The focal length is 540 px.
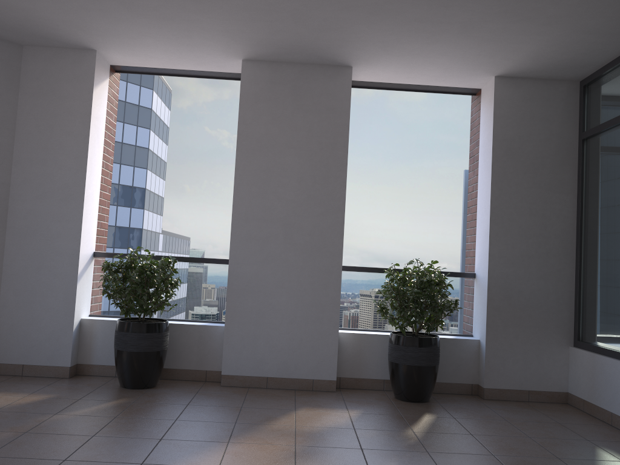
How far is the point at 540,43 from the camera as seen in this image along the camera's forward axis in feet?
13.7

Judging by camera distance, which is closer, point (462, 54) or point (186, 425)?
point (186, 425)

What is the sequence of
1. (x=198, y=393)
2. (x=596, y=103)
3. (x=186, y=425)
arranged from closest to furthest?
(x=186, y=425) < (x=198, y=393) < (x=596, y=103)

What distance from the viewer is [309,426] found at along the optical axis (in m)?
3.62

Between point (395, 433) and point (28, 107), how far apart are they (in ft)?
13.5

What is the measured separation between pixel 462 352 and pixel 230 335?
209cm

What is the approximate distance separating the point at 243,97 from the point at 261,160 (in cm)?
60

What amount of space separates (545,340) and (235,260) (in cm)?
283

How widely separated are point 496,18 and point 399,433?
9.70 ft

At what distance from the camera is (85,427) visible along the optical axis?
335 centimetres

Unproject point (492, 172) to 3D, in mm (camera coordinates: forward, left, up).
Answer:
(4837, -1644, 537)

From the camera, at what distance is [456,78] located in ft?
16.4

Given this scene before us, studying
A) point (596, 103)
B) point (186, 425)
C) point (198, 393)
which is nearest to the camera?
point (186, 425)

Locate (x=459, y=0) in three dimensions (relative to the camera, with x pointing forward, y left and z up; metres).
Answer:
(3.58, -1.00, 1.55)

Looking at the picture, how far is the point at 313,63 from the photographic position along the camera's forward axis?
4.84 meters

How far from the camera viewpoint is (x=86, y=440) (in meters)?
3.11

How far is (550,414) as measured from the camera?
4.31 m

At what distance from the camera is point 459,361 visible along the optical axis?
16.0 feet

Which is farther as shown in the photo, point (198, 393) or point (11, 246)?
point (11, 246)

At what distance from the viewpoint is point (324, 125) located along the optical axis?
15.8 feet

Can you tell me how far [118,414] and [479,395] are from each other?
3.06m

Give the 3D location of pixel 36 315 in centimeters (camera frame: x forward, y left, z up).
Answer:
(465, 237, -72)
